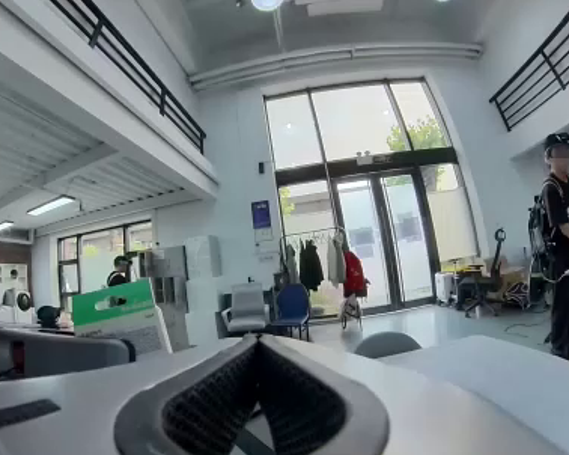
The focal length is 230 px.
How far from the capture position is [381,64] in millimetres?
3953

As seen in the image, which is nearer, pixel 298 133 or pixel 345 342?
pixel 345 342

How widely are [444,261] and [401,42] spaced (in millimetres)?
4203

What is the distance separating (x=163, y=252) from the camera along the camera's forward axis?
335.3 cm

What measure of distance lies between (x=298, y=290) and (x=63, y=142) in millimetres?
3321

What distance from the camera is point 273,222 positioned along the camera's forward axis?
3.661 meters

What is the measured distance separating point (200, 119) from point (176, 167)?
199.5 cm

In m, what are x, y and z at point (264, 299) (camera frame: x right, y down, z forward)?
(-0.286, 1.048, 3.219)

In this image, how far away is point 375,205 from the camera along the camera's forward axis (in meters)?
3.934

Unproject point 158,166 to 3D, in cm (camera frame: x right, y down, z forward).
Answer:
(-147.5, -72.7, 237.9)

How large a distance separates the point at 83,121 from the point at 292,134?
11.414ft

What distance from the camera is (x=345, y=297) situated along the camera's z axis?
333.3cm

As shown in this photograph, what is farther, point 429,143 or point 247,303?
point 429,143

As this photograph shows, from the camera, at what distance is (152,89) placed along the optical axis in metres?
2.483

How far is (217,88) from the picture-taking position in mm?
4097

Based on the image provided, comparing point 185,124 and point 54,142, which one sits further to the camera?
point 185,124

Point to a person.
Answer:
(562, 231)

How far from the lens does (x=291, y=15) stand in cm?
343.0
